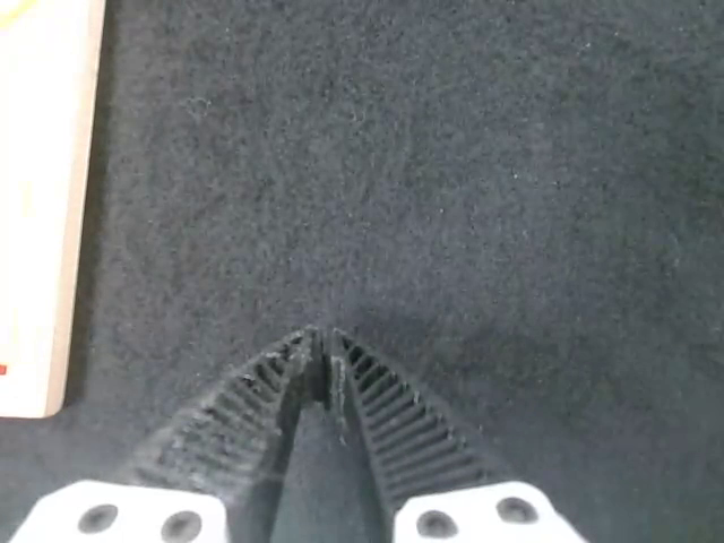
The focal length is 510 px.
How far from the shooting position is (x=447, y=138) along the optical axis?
141mm

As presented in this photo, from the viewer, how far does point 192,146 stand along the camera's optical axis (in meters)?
0.141

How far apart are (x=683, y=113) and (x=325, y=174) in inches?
3.94

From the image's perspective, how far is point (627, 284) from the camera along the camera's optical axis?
141mm

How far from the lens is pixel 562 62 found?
14.2 cm

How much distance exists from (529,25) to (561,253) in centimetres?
6.4

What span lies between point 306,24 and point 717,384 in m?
0.150

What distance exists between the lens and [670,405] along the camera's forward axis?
139 mm

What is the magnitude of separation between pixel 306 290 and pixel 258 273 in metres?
0.014

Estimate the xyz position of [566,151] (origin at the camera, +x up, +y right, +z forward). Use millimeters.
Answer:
(31, 57, 140)

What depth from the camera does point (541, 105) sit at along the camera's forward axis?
0.142 metres

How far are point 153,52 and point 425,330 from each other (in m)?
0.107

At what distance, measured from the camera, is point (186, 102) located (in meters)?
0.141

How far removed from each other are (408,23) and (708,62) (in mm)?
83

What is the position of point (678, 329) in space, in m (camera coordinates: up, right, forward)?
(-0.018, 0.088, 0.140)

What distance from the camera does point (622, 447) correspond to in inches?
5.46

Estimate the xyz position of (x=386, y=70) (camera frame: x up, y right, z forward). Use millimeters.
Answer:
(53, 8, 141)

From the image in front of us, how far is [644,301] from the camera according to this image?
5.54 inches
